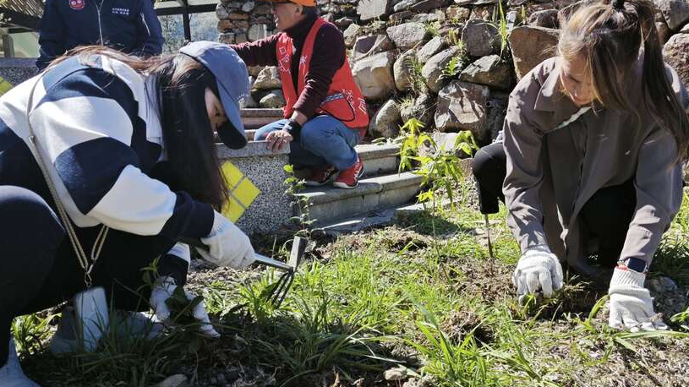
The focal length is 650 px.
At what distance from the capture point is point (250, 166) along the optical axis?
3.15 m

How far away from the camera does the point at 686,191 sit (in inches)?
129

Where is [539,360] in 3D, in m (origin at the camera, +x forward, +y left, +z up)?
(1.79, -0.54, -0.46)

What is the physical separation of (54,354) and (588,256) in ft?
6.01

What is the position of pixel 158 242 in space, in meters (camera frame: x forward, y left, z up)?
(1.81, 0.51, -0.13)

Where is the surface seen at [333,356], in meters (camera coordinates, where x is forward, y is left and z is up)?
(1.79, 0.03, -0.44)

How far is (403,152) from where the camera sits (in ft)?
11.4

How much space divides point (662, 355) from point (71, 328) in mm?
1634

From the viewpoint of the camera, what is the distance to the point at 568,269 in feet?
7.69

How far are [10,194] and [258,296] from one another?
0.81m

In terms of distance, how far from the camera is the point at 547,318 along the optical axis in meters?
2.11

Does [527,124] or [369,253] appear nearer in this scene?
[527,124]

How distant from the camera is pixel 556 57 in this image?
219 cm

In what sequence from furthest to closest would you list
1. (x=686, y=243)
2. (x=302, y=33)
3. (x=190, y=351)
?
1. (x=302, y=33)
2. (x=686, y=243)
3. (x=190, y=351)

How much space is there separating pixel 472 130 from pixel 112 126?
3.41 metres

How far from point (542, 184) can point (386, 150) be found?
90.6 inches

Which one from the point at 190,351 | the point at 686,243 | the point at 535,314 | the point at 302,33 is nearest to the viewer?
the point at 190,351

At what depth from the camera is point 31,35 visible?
48.5ft

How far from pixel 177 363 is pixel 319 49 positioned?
7.37ft

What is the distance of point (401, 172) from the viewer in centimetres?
451

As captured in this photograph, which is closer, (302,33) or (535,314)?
(535,314)

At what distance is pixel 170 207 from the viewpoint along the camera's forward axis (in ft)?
5.29

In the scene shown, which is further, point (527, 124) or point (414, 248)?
point (414, 248)
